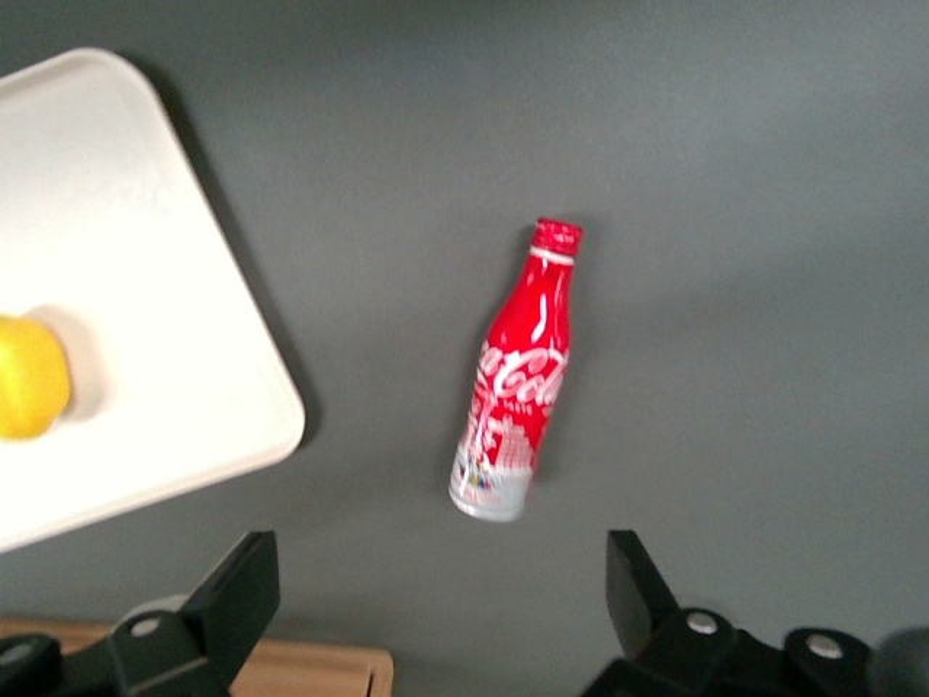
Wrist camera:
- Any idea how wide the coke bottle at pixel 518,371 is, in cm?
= 5.1
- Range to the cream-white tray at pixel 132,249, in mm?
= 347
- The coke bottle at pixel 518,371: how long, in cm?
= 18.7
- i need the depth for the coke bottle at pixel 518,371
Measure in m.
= 0.318
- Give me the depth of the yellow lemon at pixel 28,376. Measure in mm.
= 337
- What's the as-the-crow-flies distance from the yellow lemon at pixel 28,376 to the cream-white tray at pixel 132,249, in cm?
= 9.9
